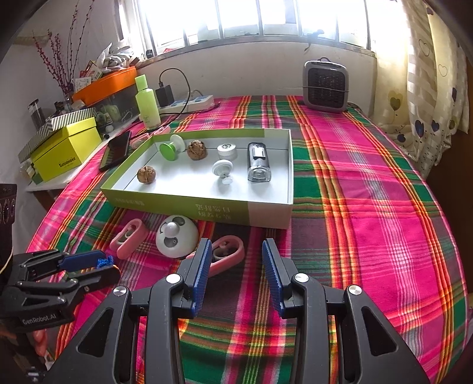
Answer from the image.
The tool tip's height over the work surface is 3 cm.
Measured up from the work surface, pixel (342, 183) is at 0 cm.
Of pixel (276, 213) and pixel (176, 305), pixel (176, 305) is higher.
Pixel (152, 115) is 4 cm above the work surface.
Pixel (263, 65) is 10 cm above the work surface.
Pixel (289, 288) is 6 cm above the work surface.
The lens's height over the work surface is 15 cm.
